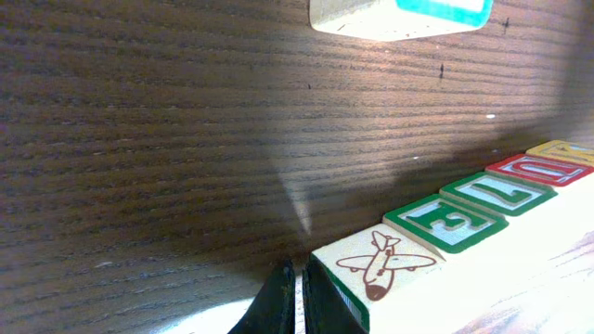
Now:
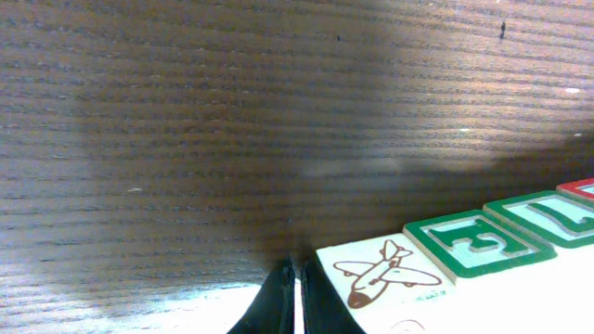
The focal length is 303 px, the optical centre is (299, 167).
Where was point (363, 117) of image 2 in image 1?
[333, 157]
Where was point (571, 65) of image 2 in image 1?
[489, 96]
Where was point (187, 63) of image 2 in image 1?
[157, 123]
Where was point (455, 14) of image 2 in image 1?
[406, 59]
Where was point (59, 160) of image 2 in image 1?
[3, 249]
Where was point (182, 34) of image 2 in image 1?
[151, 94]
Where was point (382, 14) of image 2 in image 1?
[347, 62]
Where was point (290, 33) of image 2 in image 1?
[264, 85]
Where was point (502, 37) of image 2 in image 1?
[441, 77]
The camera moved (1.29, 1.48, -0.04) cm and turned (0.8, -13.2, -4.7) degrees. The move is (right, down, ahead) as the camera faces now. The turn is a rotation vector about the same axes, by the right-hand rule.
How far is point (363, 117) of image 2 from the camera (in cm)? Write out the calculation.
In image 1: (333, 157)
Lens distortion: small
With the camera's turn undone = (333, 157) rotated by (-0.8, 13.2, 4.7) degrees = (407, 167)
Parallax in y = 167 - 117 = 50 px
Pixels from centre = 167 - 167 = 0 px
Depth = (focal length × move down - pixels from centre × move ahead) / parallax = (303 × 1.48 - 0 × (-0.04)) / 50 = (448.44 - 0) / 50 = 448.44 / 50 = 9.0 cm
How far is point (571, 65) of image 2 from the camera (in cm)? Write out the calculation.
In image 1: (489, 96)
Lens distortion: small
With the camera's turn undone = (489, 96) rotated by (-0.8, 13.2, 4.7) degrees = (611, 109)
Parallax in y = 109 - 65 = 44 px
Pixels from centre = 109 - 167 = -58 px
Depth = (focal length × move down - pixels from centre × move ahead) / parallax = (303 × 1.48 - (-58) × (-0.04)) / 44 = (448.44 - 2.32) / 44 = 446.12 / 44 = 10.1 cm
